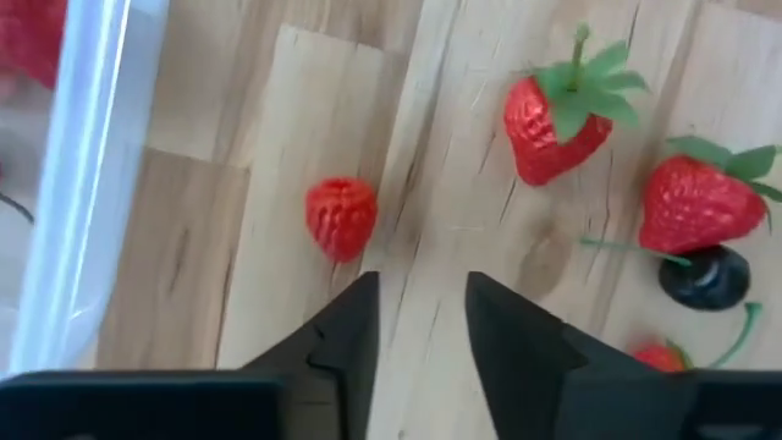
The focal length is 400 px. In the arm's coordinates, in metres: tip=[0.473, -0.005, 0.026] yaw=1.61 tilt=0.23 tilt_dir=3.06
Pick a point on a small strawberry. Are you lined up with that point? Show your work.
Small strawberry: at (340, 207)
Going straight down, the gripper lands at: (419, 263)
Error right in the picture ≈ -0.026 m
Error up in the picture ≈ 0.022 m
Picture right, in the arm's axes = (cos(yaw), sin(yaw)) = (cos(1.61), sin(1.61)) = (-0.039, 0.999)
Picture up, in the arm's axes = (-sin(yaw), cos(yaw)) = (-0.999, -0.039)
Move = error right * picture right + error up * picture up = -0.026 * (-0.039, 0.999) + 0.022 * (-0.999, -0.039) = (-0.021, -0.027) m
Target = tip + move = (0.473, -0.005) + (-0.021, -0.027) = (0.452, -0.032) m
Length of the move = sqrt((-0.021)^2 + (-0.027)^2) = 0.034 m
Lined up (within 0.02 m)? 0.034 >= 0.02, so no
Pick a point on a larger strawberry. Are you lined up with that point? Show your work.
Larger strawberry: at (704, 203)
Going straight down, the gripper lands at: (419, 263)
Error right in the picture ≈ 0.085 m
Error up in the picture ≈ 0.023 m
Picture right, in the arm's axes = (cos(yaw), sin(yaw)) = (cos(1.61), sin(1.61)) = (-0.039, 0.999)
Picture up, in the arm's axes = (-sin(yaw), cos(yaw)) = (-0.999, -0.039)
Move = error right * picture right + error up * picture up = 0.085 * (-0.039, 0.999) + 0.023 * (-0.999, -0.039) = (-0.026, 0.084) m
Target = tip + move = (0.473, -0.005) + (-0.026, 0.084) = (0.447, 0.079) m
Length of the move = sqrt((-0.026)^2 + 0.084^2) = 0.088 m
Lined up (within 0.02 m)? 0.088 >= 0.02, so no
